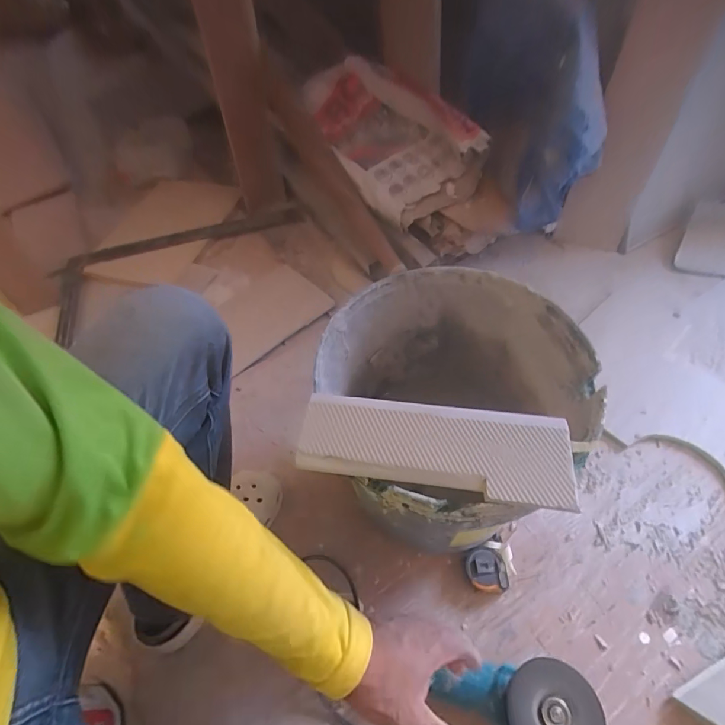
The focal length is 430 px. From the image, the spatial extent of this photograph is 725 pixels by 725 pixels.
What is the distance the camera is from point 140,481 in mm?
293

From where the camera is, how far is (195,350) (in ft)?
1.331

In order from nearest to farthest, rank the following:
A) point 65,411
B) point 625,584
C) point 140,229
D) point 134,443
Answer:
point 65,411 → point 134,443 → point 625,584 → point 140,229

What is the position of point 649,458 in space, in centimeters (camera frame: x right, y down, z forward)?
(49.4, 16.5, 74.0)

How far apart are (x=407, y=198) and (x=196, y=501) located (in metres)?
0.833

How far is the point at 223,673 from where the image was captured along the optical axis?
0.591 metres

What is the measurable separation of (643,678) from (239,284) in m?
1.026

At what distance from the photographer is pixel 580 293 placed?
960 mm

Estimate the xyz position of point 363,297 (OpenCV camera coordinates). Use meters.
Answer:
(0.002, -0.082, 0.538)

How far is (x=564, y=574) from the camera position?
0.635 m

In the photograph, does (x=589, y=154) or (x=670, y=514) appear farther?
(x=589, y=154)

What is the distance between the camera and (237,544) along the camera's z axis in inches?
12.80

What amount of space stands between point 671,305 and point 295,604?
3.251ft

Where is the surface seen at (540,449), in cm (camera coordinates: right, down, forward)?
(16.3, 8.0, 39.4)

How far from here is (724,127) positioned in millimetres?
1038

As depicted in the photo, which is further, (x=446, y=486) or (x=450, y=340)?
(x=450, y=340)

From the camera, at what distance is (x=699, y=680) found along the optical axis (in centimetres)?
55.2

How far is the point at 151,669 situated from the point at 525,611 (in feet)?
1.744

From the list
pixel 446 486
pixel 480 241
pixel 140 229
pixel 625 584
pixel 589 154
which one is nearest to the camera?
pixel 446 486

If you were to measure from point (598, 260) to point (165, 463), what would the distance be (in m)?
1.037

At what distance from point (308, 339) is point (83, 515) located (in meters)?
0.675

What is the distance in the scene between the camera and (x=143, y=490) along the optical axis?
0.294 meters
